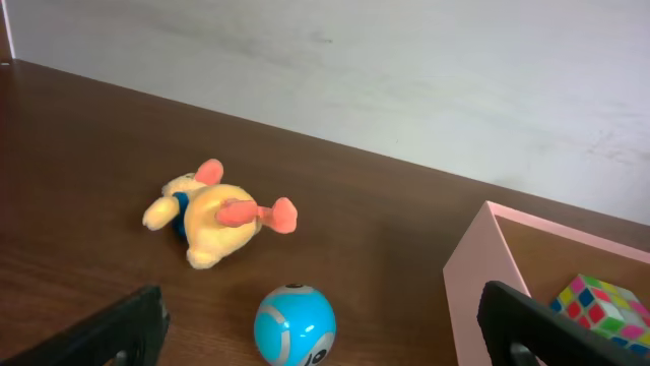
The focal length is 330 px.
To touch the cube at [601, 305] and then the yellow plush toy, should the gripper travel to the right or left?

left

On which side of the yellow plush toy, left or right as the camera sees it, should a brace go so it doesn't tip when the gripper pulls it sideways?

right

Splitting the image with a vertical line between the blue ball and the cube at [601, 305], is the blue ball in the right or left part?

left

